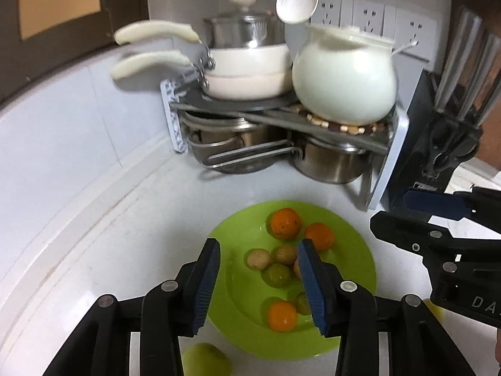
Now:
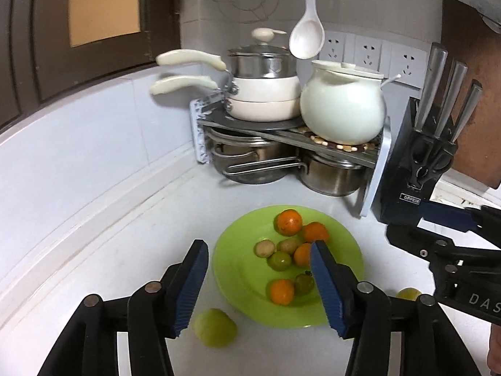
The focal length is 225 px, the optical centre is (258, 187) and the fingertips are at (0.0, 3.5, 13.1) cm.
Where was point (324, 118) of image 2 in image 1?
[324, 93]
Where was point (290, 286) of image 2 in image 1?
[291, 308]
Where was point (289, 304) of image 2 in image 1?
[291, 331]
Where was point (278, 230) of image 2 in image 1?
[273, 234]
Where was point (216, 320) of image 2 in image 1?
[206, 357]
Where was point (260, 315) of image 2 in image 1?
[257, 346]
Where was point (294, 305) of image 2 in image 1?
[297, 330]
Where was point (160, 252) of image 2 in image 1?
[137, 265]
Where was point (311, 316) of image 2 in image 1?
[317, 342]
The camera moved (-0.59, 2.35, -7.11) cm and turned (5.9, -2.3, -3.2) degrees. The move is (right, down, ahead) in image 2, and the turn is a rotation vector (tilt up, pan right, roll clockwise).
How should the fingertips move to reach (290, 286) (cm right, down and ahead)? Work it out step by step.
In image 1: (291, 308)
Lens distortion: too large to triangulate
Estimated depth ≈ 25.8 cm
Right of the camera ≈ 4.0 cm
Down from the camera ≈ 12.4 cm
From the fingertips = (right, down, depth) − fingertips = (4.0, 12.4, 25.8) − (0.0, 3.5, 13.1) = (4.0, 8.9, 12.7) cm
Between the fingers? no
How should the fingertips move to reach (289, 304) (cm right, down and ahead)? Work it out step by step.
In image 1: (291, 331)
Lens distortion: too large to triangulate
Estimated depth ≈ 25.8 cm
Right of the camera ≈ 4.0 cm
Down from the camera ≈ 15.1 cm
From the fingertips = (right, down, depth) − fingertips = (4.0, 15.1, 25.8) − (0.0, 3.5, 13.1) = (4.0, 11.6, 12.7) cm
Between the fingers? no
